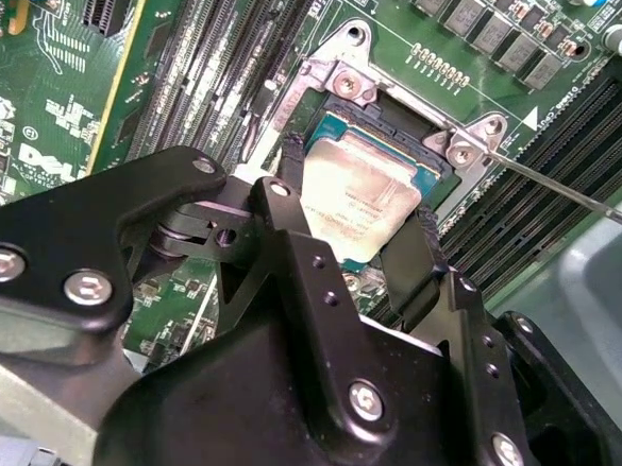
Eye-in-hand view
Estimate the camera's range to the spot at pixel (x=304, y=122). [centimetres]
14.3
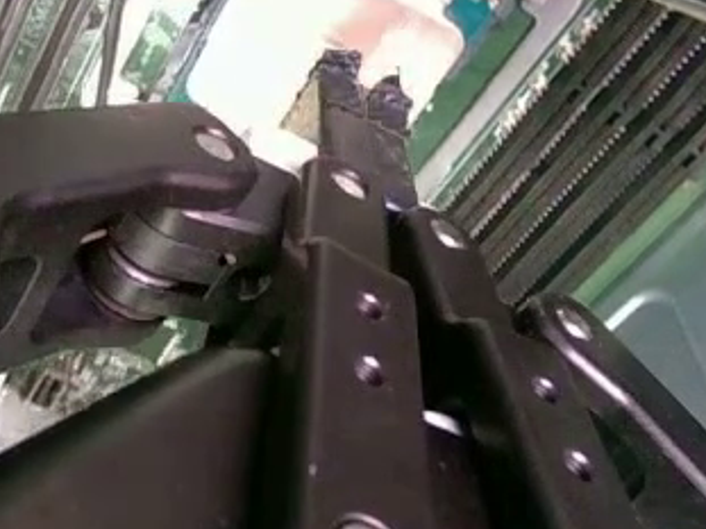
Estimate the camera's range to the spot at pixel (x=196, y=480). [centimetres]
7.1
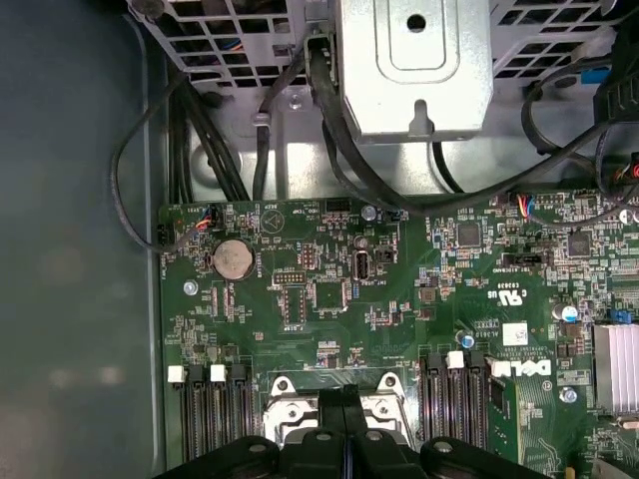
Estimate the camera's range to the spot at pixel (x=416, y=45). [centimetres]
12.7
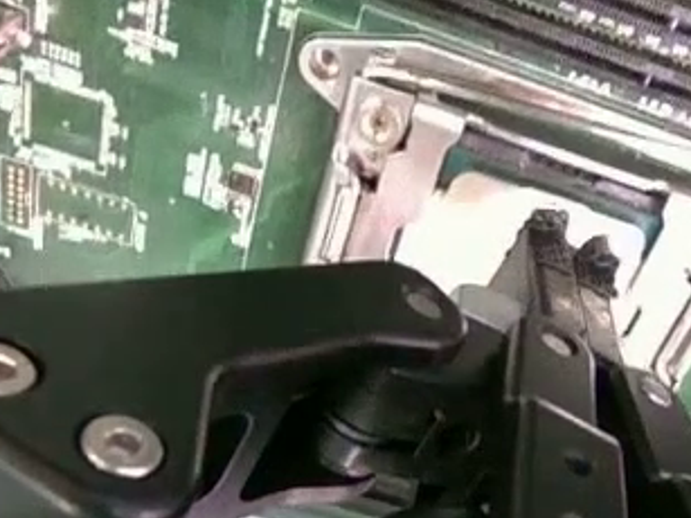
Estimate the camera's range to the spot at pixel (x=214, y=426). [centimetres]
9.6
